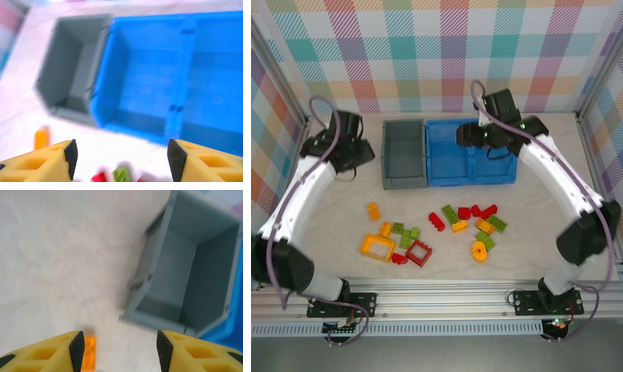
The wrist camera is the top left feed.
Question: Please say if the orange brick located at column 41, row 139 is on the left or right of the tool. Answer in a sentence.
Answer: To line up with the orange brick located at column 41, row 139, the gripper must shift left.

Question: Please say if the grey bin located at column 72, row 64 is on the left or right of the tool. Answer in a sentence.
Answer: To line up with the grey bin located at column 72, row 64, the gripper must shift left.

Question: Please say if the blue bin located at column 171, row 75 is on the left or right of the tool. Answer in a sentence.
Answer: To line up with the blue bin located at column 171, row 75, the gripper must shift right.

